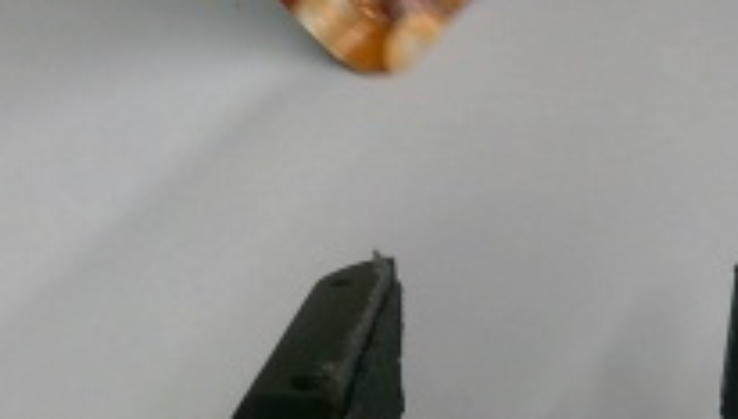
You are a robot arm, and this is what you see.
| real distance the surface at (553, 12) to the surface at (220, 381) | 12.7 centimeters |
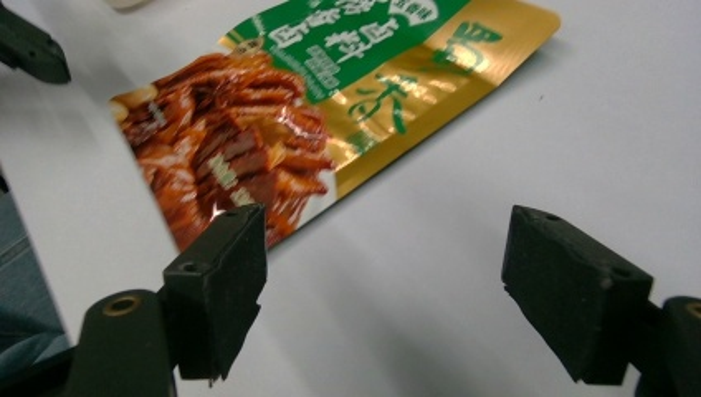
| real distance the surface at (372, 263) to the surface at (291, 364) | 5.0 centimeters |
